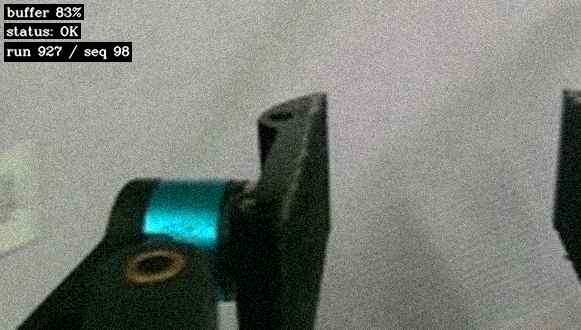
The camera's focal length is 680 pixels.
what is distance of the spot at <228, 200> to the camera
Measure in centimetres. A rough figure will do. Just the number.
8
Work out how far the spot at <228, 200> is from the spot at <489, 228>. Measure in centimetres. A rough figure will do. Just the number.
7
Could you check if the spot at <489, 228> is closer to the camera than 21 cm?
Yes
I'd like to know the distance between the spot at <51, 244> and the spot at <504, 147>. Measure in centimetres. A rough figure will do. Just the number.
11
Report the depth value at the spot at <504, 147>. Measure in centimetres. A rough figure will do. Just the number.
15
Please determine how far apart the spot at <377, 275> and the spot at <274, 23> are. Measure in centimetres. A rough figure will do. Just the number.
8
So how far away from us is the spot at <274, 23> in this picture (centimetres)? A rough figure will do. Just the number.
19
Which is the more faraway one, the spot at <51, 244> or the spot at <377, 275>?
spot at <51, 244>
